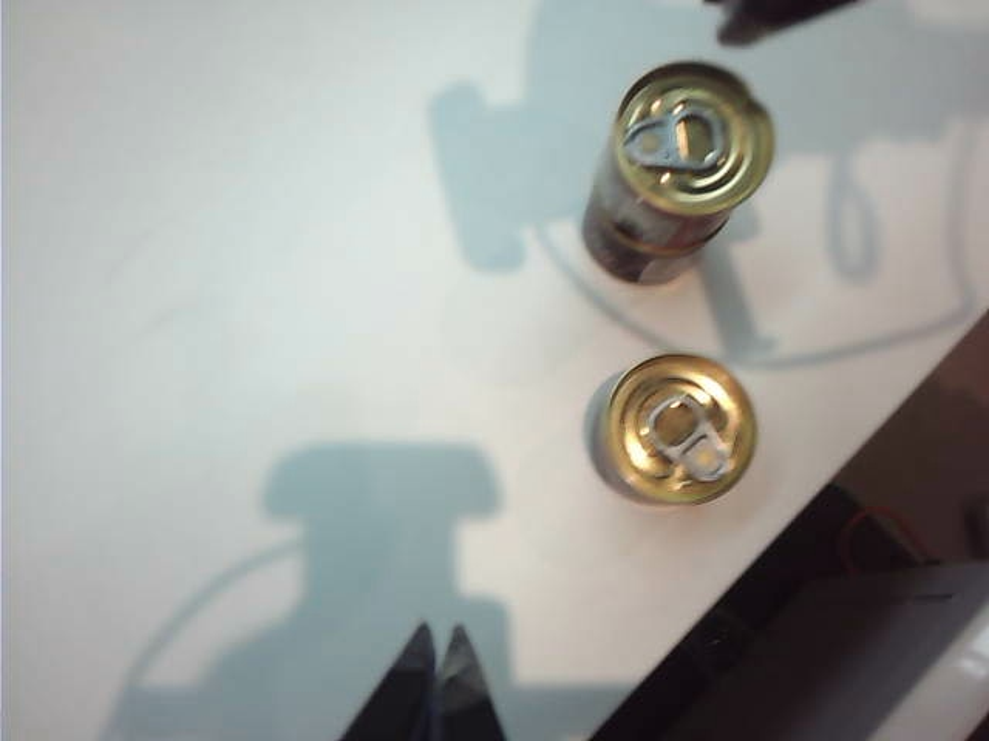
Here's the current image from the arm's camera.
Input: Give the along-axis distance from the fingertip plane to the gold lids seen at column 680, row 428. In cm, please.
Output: around 14.6 cm
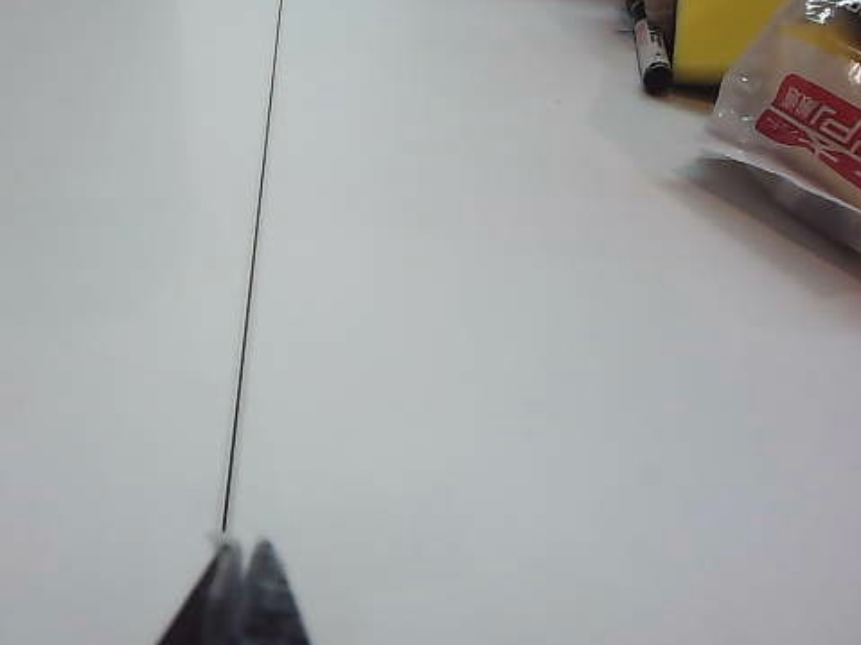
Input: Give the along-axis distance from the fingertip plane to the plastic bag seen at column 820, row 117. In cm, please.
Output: around 27.2 cm
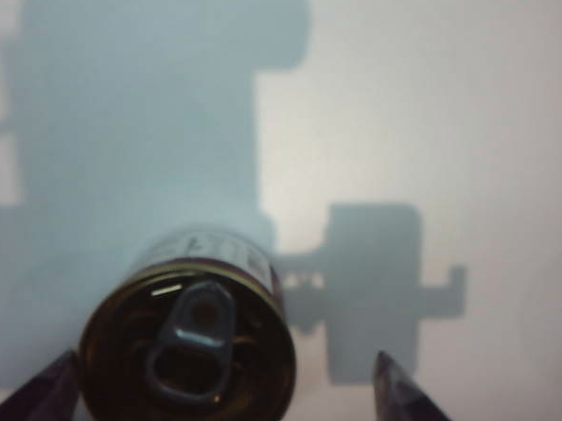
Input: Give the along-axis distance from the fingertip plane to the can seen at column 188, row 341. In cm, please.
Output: around 0.7 cm
